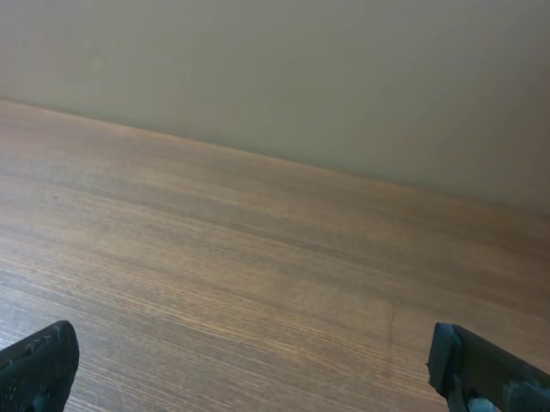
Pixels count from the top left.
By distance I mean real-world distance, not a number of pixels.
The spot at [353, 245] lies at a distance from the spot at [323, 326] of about 13.9 cm.
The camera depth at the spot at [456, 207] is 56.6 cm.
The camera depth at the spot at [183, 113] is 64.9 cm.
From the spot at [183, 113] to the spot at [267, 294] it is 41.2 cm.
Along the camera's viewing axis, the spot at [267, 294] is 35.7 cm out.
